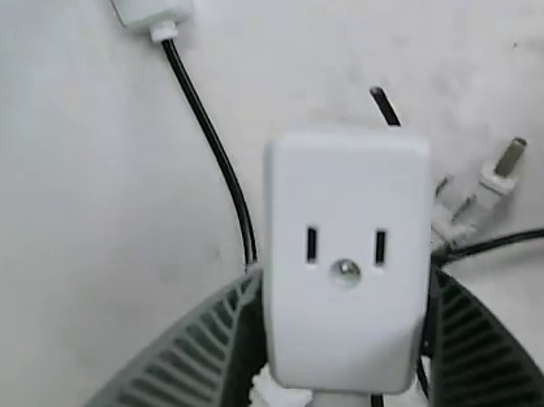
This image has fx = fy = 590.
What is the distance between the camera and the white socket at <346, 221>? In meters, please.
0.106 meters.

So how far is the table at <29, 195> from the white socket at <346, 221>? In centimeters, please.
20.6 centimeters.

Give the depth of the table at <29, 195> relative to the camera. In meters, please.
0.273 meters.

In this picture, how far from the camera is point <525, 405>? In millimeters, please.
87 millimeters.

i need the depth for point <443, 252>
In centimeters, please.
24.1 centimeters.

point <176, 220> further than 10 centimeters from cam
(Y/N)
Y.

